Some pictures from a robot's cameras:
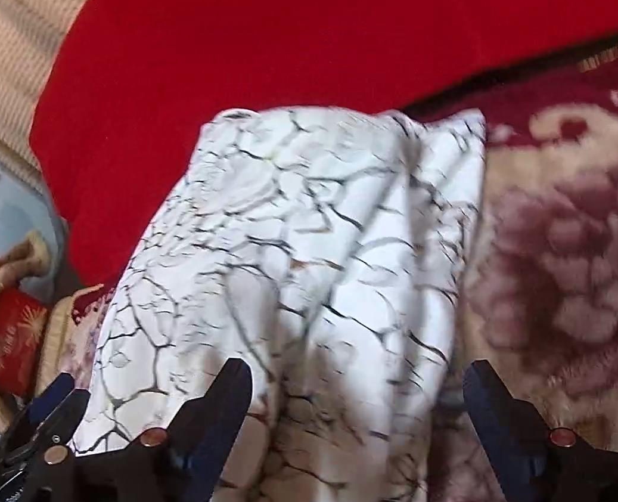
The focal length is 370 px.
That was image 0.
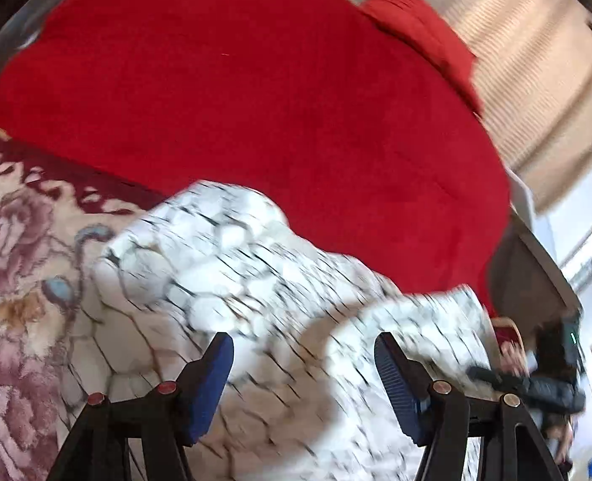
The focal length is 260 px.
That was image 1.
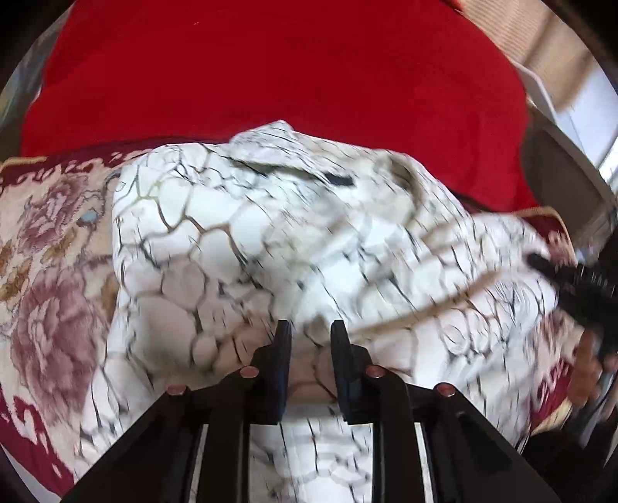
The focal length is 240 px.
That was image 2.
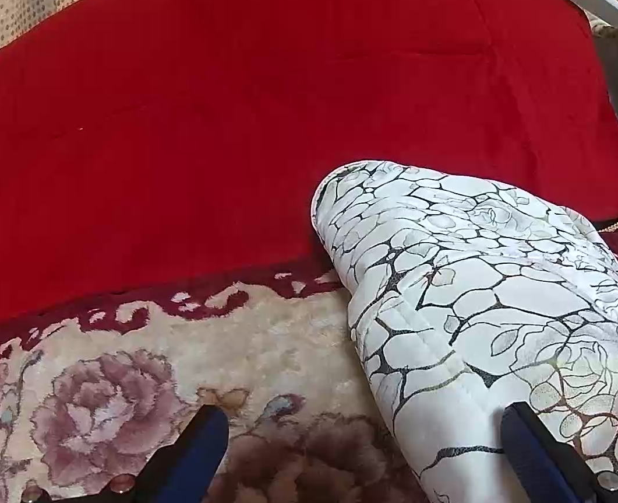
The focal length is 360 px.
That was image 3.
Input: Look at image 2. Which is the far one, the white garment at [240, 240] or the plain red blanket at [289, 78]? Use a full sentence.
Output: As for the white garment at [240, 240] and the plain red blanket at [289, 78], the farther away is the plain red blanket.
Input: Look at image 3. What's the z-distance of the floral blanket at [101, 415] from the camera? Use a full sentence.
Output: The camera sees the floral blanket at [101, 415] at a depth of 21.9 centimetres.
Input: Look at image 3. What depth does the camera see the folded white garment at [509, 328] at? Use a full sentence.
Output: In camera coordinates, the folded white garment at [509, 328] has a depth of 12.1 centimetres.
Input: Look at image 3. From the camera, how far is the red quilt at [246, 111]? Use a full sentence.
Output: The red quilt at [246, 111] sits 42.8 centimetres from the camera.
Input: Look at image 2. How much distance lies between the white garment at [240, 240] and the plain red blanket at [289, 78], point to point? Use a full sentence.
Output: The white garment at [240, 240] and the plain red blanket at [289, 78] are 33.9 centimetres apart.
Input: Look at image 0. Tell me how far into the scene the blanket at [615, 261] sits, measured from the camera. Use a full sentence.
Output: The estimated depth of the blanket at [615, 261] from the camera is 12.4 centimetres.
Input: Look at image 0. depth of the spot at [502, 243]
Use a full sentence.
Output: The camera sees the spot at [502, 243] at a depth of 16.9 centimetres.
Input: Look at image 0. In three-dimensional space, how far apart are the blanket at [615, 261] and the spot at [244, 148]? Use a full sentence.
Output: The blanket at [615, 261] and the spot at [244, 148] sit about 22.6 centimetres from each other.
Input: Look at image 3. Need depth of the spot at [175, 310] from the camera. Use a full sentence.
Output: Along the camera's viewing axis, the spot at [175, 310] is 31.9 centimetres out.
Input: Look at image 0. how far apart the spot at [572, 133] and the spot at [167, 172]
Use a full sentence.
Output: The spot at [167, 172] lies at a distance from the spot at [572, 133] of about 56.5 centimetres.
